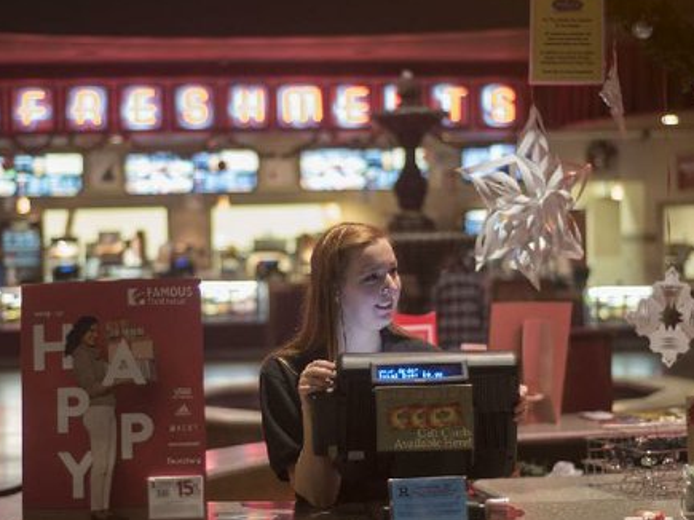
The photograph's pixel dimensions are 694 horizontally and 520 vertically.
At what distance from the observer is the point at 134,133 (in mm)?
18430

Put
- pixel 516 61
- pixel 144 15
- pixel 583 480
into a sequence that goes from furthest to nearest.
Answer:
pixel 516 61, pixel 144 15, pixel 583 480

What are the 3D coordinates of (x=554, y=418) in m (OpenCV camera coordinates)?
(0.93, 0.71, 7.40)

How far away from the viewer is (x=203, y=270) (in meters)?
22.2

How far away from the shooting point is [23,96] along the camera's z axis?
1832cm

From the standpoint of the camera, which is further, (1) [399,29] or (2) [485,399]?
(1) [399,29]

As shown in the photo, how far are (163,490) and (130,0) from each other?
12.6 metres

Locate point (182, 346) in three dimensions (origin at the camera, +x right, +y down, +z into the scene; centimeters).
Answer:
(-40, 21, 401)

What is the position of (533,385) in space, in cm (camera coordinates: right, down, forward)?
(83, 55, 730)

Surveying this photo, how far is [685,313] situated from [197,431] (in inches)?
88.6

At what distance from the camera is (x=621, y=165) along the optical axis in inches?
929

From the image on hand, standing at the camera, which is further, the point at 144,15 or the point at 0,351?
the point at 0,351

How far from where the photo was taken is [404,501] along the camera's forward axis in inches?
152

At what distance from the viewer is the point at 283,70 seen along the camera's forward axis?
19.2m

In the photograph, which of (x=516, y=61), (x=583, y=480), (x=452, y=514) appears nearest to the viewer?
(x=452, y=514)

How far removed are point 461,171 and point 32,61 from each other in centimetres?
1277

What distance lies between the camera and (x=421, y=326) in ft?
24.1

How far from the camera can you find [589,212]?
23.8m

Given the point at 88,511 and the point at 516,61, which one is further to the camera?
the point at 516,61

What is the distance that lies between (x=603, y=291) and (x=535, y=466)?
14.6 m

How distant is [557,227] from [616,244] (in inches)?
714

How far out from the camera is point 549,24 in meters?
5.44

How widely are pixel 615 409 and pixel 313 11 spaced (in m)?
8.10
